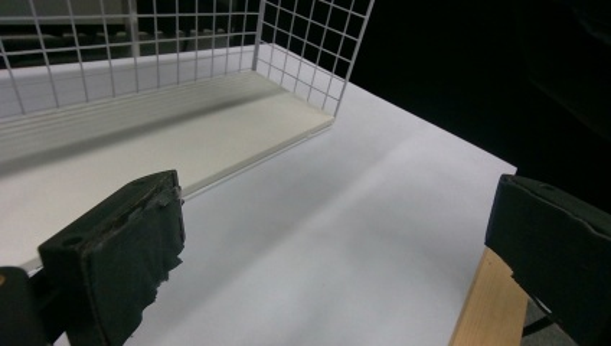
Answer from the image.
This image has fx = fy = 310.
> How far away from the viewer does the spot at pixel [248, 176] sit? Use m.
0.306
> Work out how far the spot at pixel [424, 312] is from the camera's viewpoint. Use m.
0.234
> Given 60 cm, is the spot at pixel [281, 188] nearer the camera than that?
Yes
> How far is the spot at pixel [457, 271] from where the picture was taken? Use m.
0.275
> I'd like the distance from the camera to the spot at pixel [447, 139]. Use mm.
488
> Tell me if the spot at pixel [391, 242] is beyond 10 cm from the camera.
Yes
